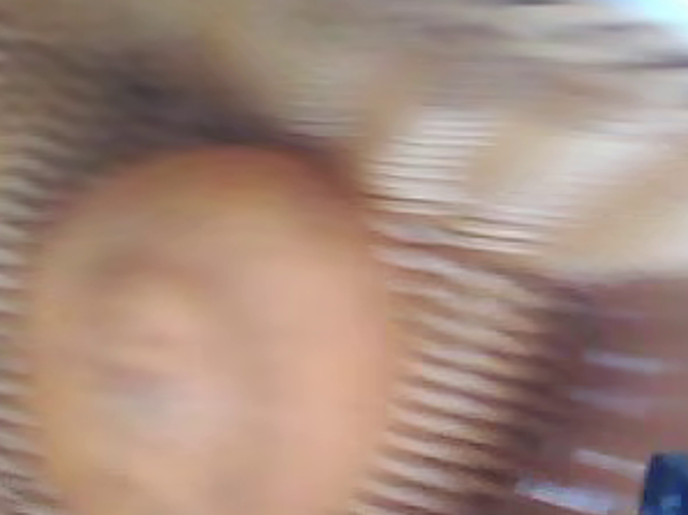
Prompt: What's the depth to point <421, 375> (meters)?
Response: About 0.258 meters

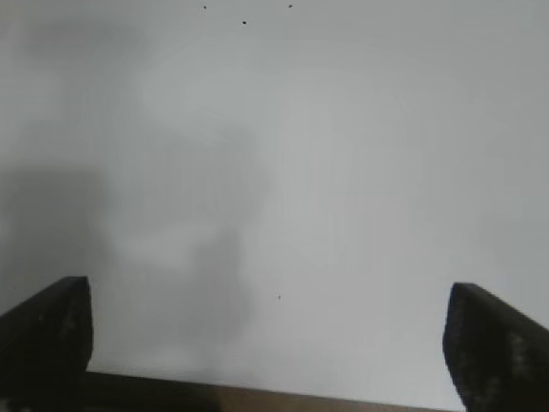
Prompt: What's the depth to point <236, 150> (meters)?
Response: About 0.334 meters

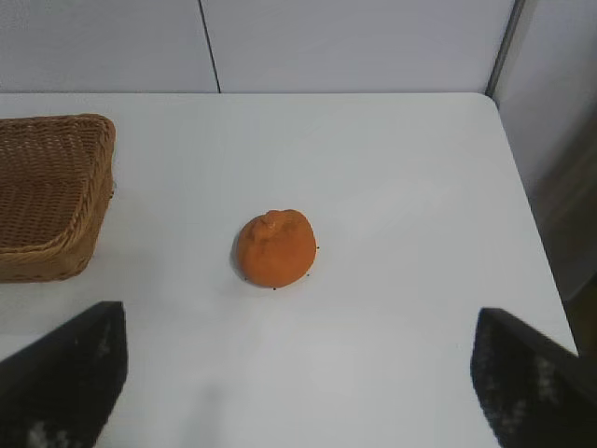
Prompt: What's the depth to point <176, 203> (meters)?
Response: About 0.561 meters

